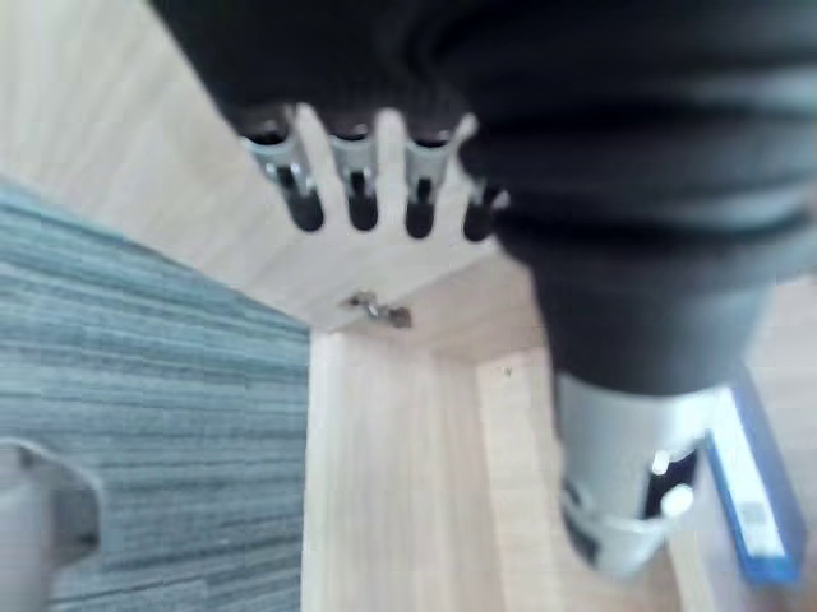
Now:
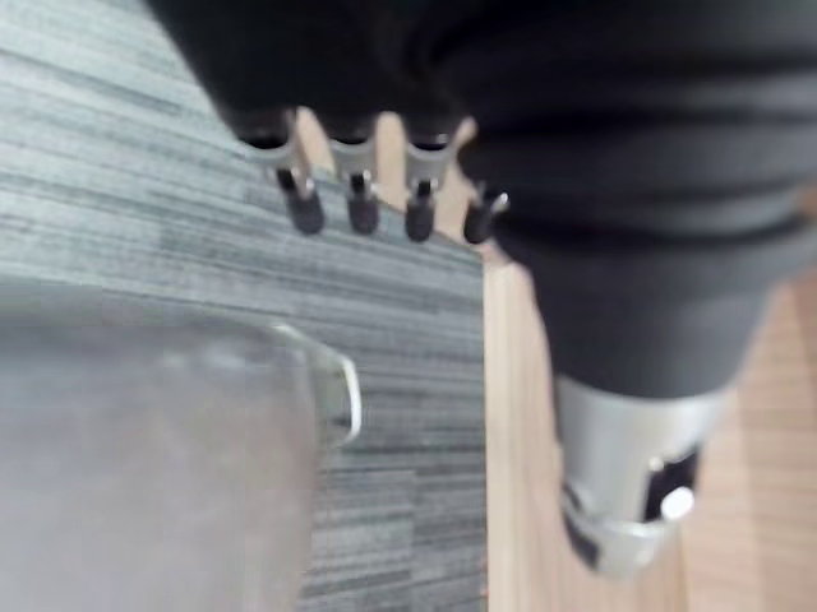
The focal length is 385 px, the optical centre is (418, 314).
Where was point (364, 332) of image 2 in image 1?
[147, 412]
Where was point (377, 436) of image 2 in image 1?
[156, 543]
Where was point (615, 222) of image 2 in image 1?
on the gripper
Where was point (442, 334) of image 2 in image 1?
[255, 409]
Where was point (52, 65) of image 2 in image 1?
out of view
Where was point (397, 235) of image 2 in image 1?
[206, 299]
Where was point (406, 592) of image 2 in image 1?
out of view
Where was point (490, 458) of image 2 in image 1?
[307, 545]
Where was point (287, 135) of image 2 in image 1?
on the gripper
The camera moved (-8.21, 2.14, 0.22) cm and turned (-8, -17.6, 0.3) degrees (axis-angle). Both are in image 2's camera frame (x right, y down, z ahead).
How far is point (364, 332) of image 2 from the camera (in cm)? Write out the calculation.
In image 1: (147, 412)
Lens distortion: small
With the camera's turn undone = (147, 412) rotated by (8, 17.6, -0.3) degrees = (301, 347)
Parallax in x = 301 - 364 = -63 px
Pixels from centre = 301 - 418 = -117 px
Depth = (focal length * move right - pixels from centre * move ahead) / parallax = (385 * (-8.21) - (-117) * 0.22) / (-63) = (-3160.85 - (-25.74)) / (-63) = -3135.11 / (-63) = 49.8 cm
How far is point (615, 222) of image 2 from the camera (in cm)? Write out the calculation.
In image 1: it moves with the camera, so can't triangulate
Depth by eye ≈ 4.7 cm
